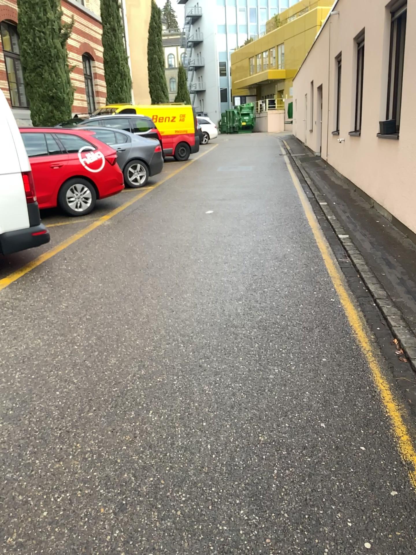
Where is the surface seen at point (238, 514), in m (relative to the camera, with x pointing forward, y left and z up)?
(1.87, -0.13, -0.98)

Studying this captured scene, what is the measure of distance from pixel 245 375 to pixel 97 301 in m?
1.72

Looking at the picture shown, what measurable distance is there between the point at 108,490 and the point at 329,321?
85.9 inches

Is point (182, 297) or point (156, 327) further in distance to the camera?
point (182, 297)

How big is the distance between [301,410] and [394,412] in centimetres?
49

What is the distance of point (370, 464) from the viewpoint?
6.96 ft

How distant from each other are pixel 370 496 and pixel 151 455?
3.26 feet

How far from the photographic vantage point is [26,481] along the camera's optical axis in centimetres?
208

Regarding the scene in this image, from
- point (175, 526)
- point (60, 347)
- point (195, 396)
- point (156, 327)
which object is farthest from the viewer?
point (156, 327)

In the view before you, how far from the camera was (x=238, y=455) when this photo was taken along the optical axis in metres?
2.20

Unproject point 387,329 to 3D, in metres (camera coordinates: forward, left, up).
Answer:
(3.40, -1.33, -0.43)

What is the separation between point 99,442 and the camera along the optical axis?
2.31m

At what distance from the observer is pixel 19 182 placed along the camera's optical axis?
15.3 ft

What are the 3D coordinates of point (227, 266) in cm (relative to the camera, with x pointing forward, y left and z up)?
(478, -21, 5)

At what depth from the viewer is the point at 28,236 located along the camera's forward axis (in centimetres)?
482

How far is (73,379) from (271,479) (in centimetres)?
141

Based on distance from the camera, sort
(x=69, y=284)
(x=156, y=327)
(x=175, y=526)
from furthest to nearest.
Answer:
(x=69, y=284) → (x=156, y=327) → (x=175, y=526)

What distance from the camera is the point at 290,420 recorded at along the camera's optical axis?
95.9 inches

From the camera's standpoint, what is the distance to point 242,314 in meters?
3.74

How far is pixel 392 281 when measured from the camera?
4055mm

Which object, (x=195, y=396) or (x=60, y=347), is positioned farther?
(x=60, y=347)

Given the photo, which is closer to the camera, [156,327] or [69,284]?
[156,327]

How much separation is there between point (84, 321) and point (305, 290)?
6.42 ft
